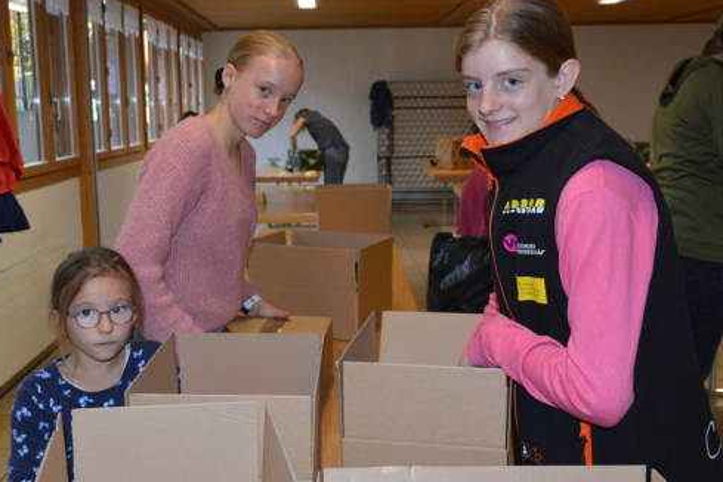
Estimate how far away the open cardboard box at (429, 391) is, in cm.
126.9
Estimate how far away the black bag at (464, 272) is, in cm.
313.3
